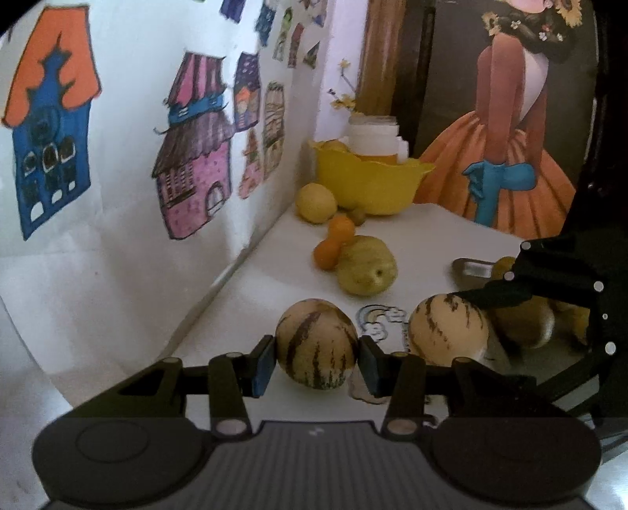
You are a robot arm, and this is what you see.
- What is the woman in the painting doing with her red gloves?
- Her gloves are blue, not red, and her hands are held together in front of her skirt.
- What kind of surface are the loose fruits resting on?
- They are resting on a white surface with some drawings on it.
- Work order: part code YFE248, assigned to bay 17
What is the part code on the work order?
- YFE248
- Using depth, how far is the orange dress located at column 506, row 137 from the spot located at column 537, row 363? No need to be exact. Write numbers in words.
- seventy-three centimetres
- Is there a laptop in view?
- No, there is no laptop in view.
